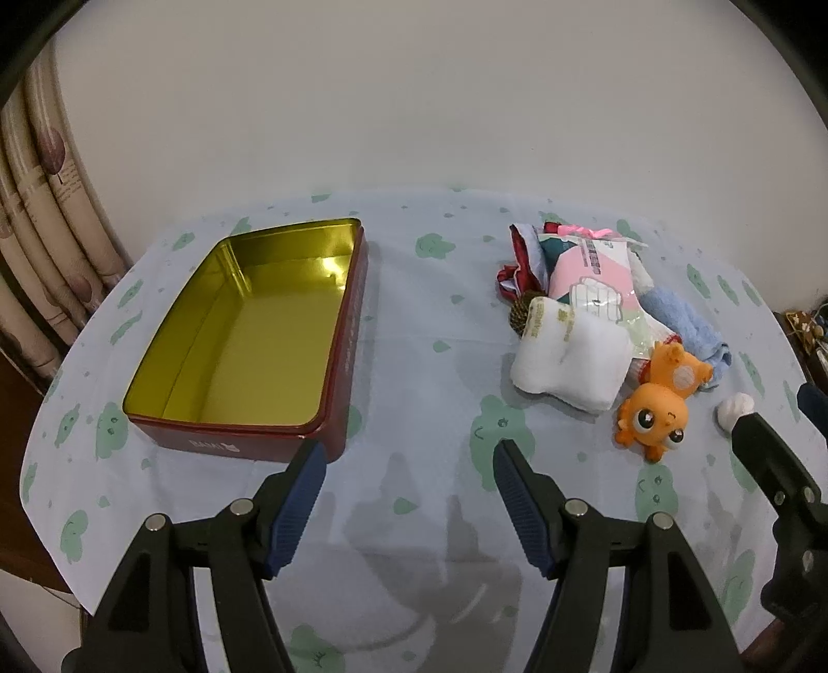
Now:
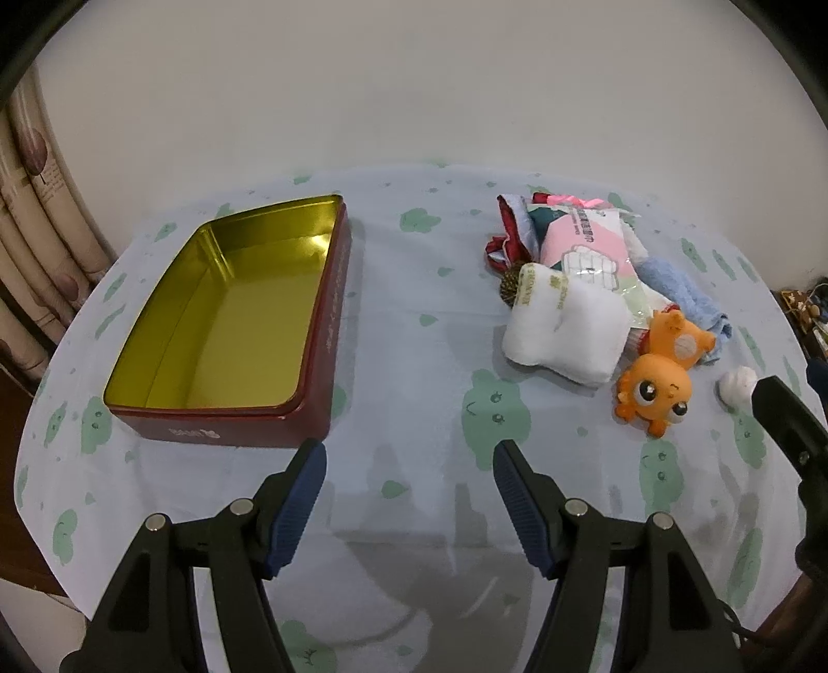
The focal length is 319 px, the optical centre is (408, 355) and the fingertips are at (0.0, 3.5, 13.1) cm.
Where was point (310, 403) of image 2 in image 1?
[329, 424]
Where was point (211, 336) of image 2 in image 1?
[229, 351]
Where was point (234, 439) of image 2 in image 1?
[253, 454]
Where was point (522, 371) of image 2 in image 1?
[528, 398]
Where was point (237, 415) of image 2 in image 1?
[258, 432]
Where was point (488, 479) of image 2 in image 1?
[493, 497]
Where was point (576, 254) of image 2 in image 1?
[584, 287]
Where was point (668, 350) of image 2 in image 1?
[667, 380]
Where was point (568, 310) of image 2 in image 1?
[573, 342]
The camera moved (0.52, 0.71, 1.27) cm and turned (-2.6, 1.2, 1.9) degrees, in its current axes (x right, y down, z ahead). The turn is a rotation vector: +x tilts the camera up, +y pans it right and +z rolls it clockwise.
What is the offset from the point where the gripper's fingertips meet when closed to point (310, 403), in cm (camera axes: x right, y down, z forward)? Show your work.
Match in image 1: (329, 424)
Lens distortion: too large to triangulate
Depth ≈ 15.6 cm
Right of the camera ≈ -5.0 cm
Down from the camera ≈ 2.4 cm
Offset = (right, down, depth) - fingertips = (-5.0, 2.4, 15.6) - (0.0, 3.5, 13.1) = (-5.0, -1.1, 2.5) cm
Is that point where the fingertips would close? no
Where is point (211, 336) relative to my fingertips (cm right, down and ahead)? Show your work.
Match in image 1: (229, 351)
Lens distortion: too large to triangulate
Depth ≈ 24.4 cm
Right of the camera ≈ -17.5 cm
Down from the camera ≈ -1.7 cm
Offset = (right, down, depth) - fingertips = (-17.5, -1.7, 24.4) - (0.0, 3.5, 13.1) = (-17.5, -5.2, 11.3) cm
Is that point where the fingertips would close? no
